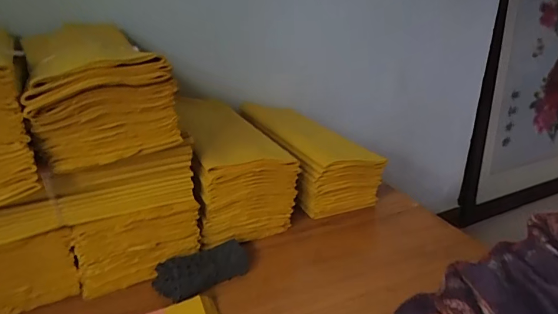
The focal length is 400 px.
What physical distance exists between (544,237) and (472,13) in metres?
0.930

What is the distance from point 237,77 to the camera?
628mm

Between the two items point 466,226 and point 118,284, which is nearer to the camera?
point 118,284

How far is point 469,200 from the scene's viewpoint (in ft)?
4.711

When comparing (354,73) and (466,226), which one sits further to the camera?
(466,226)

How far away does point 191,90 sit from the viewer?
2.605 feet

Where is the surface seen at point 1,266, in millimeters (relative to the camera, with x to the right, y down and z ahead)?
(-289, 114, 420)

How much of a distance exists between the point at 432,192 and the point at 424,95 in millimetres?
398

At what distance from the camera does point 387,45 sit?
2.515 ft

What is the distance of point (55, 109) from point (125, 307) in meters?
0.233

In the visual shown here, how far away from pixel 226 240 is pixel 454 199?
1.048 m

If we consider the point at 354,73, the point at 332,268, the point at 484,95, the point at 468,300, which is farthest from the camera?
the point at 484,95

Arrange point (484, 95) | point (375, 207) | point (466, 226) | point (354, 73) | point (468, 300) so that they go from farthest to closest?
point (466, 226) > point (484, 95) > point (354, 73) > point (375, 207) > point (468, 300)

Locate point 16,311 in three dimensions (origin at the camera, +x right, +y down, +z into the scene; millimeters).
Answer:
(-286, 168, 438)

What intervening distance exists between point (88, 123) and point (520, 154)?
160.1 cm

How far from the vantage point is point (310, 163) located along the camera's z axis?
0.597m

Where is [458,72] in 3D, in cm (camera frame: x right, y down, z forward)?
(50.4, -23.8, 113.0)

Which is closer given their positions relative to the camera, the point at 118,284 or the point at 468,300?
the point at 468,300

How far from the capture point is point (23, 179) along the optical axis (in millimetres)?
374

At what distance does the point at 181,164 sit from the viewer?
0.487 metres

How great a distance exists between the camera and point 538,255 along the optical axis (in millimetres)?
298

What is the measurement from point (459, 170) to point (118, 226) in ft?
3.808

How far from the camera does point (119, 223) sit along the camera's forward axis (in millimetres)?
466
